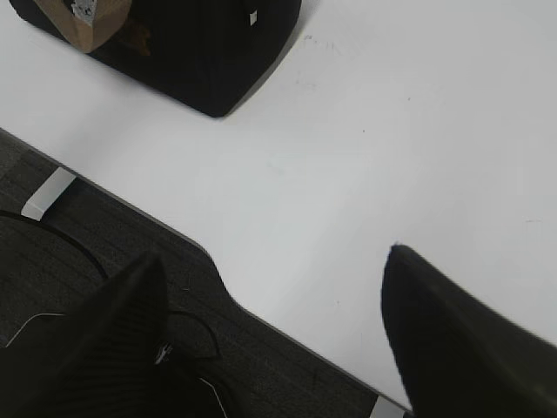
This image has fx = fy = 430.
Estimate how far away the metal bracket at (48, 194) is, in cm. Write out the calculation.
True span ~ 6.4 cm
Opposite edges: (39, 186), (55, 200)
Span in pixels = sqrt((55 - 39)**2 + (200 - 186)**2) = 21 px
Depth = focal length * true span / span in pixels = 430 * 6.4 / 21 = 131.0 cm
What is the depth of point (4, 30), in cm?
43.0
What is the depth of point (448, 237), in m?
0.321
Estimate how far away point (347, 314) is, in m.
0.299
